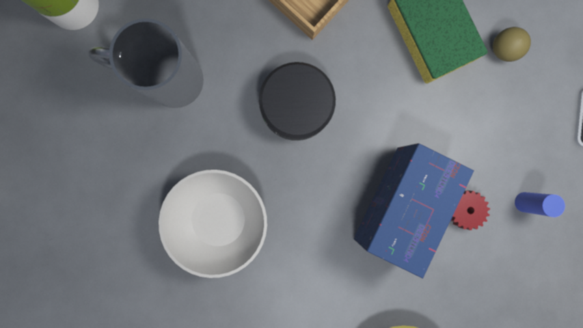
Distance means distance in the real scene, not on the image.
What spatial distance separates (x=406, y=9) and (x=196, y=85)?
248mm

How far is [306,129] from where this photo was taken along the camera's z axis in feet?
1.427

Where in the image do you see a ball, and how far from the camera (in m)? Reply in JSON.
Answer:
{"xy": [511, 44], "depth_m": 0.443}

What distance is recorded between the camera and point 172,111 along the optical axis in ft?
1.529

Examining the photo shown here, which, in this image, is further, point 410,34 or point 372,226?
point 410,34

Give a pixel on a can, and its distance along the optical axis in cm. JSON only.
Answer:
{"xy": [297, 101], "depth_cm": 43.5}

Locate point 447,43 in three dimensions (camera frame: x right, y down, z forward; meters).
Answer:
(0.175, -0.134, 0.446)

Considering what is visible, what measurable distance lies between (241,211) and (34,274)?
248 millimetres

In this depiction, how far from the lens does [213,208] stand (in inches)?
18.16

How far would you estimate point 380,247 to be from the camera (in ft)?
1.297

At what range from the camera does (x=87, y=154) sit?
0.462 meters

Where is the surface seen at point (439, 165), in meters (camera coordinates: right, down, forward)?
(0.148, 0.002, 0.399)

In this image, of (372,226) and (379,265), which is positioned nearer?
(372,226)

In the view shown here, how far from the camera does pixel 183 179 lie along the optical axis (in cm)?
42.6

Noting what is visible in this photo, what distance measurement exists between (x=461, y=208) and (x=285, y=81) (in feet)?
0.812

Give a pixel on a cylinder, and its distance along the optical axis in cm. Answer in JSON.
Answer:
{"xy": [540, 204], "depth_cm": 42.8}

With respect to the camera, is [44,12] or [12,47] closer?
[44,12]

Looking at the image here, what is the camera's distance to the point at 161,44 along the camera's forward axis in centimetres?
42.9

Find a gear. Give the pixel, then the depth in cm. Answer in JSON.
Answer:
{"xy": [473, 213], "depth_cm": 45.9}

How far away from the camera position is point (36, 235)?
1.506ft

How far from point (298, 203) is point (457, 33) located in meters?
0.262
